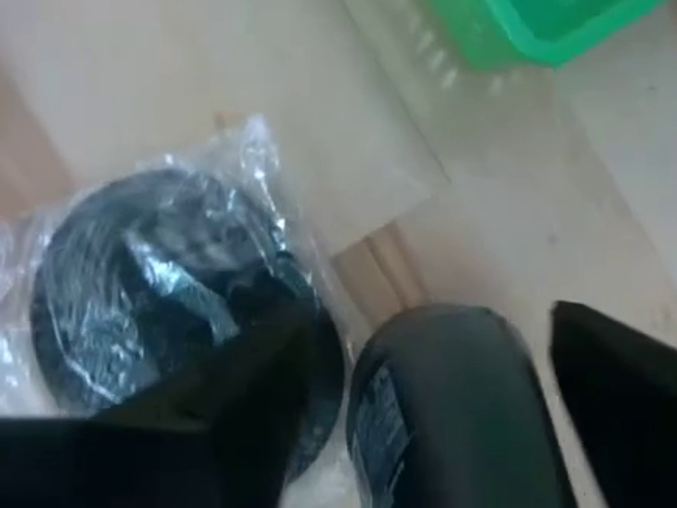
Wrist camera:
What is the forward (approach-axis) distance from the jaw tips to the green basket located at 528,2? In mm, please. 60 mm
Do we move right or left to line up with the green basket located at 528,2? Right
